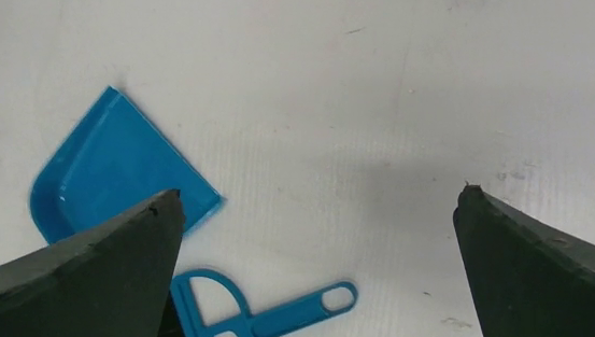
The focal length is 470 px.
- Is the surface at (x=209, y=221) less than 30 inches out from the lens? (Y/N)
- Y
- Is the surface at (x=44, y=270) or is the surface at (x=438, y=156) the farther one from the camera?
- the surface at (x=438, y=156)
- Which is closest to the camera between the surface at (x=6, y=122) and the surface at (x=514, y=76)?
- the surface at (x=514, y=76)
- Estimate the distance from the camera to the surface at (x=0, y=148). Answer in inches.
- 16.1 inches
- I'd like to know the distance between the surface at (x=514, y=76) and the surface at (x=0, y=148). Answer in inches.
- 16.3 inches
- distance the surface at (x=44, y=270) and the surface at (x=27, y=149)
Answer in inches.
- 14.4 inches
- Determine whether the surface at (x=27, y=149) is located at a distance greater than 30 inches from the camera. (Y/N)
- N
